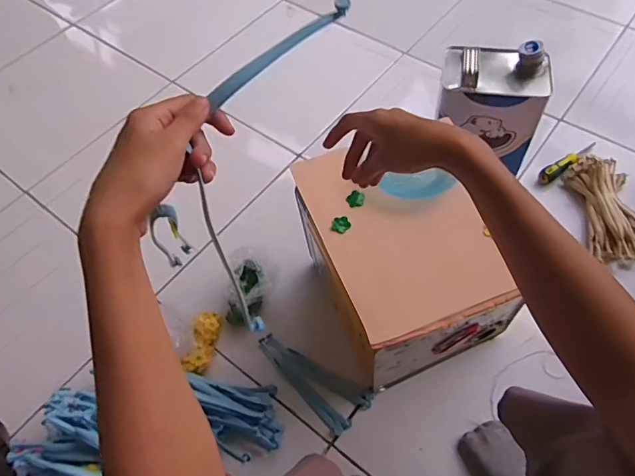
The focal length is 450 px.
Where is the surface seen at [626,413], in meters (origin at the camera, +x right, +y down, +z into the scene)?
(0.201, 0.114, 0.280)

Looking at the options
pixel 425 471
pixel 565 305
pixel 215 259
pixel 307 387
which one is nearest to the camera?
pixel 565 305

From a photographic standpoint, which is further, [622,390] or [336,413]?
[336,413]

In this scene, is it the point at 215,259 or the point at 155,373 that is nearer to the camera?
the point at 155,373

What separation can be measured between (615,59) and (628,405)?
3.619ft

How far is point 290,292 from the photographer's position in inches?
29.79

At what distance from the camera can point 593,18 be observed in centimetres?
106.0

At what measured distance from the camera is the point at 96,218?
0.28 meters

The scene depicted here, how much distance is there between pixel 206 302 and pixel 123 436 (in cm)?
51.4

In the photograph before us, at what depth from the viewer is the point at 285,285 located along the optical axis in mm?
760

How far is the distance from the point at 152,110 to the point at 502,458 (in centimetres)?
58.8

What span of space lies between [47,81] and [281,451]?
3.725ft

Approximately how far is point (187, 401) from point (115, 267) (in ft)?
0.31

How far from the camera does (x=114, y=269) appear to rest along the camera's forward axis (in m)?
0.28

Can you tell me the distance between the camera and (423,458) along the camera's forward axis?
636 millimetres

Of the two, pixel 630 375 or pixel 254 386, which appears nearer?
pixel 630 375

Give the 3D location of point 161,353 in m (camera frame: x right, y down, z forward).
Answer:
(-0.097, 0.072, 0.293)

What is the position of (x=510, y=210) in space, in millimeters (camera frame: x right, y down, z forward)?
(143, -20, 325)

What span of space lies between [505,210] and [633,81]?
1.05 m

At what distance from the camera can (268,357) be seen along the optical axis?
73.3cm

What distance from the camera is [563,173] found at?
82.4cm

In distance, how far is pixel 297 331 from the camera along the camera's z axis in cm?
73.9

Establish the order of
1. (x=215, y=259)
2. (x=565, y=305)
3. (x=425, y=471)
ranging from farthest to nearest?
(x=215, y=259) → (x=425, y=471) → (x=565, y=305)
